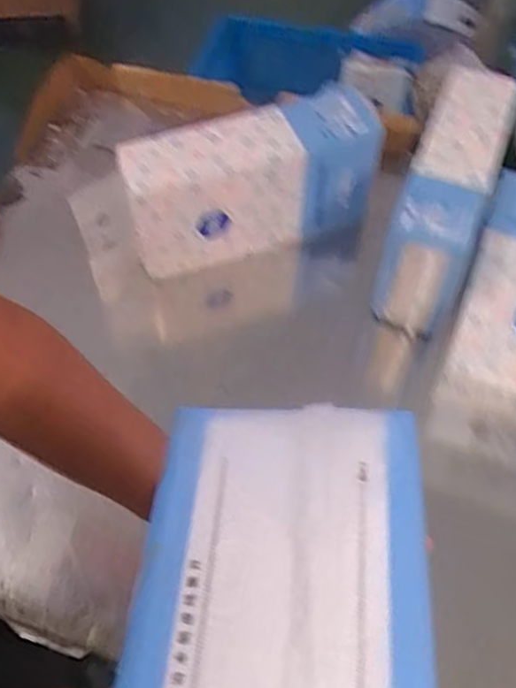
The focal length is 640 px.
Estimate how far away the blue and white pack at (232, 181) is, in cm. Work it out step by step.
Endpoints: (129, 211), (381, 140)
Physical size ≈ 34.1 cm
Size in pixels = √((381 - 129)² + (211 - 140)²) = 262 px
Distance from the camera = focal length × physical size / size in pixels = 640 × 34.1 / 262 = 83.3 cm
